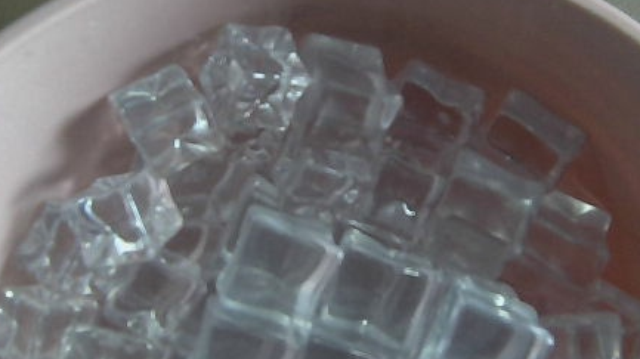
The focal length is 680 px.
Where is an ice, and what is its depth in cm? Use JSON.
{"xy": [163, 111], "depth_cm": 16.2}
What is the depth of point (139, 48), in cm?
14.9
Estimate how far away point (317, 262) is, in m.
0.16
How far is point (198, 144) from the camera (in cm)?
16.5
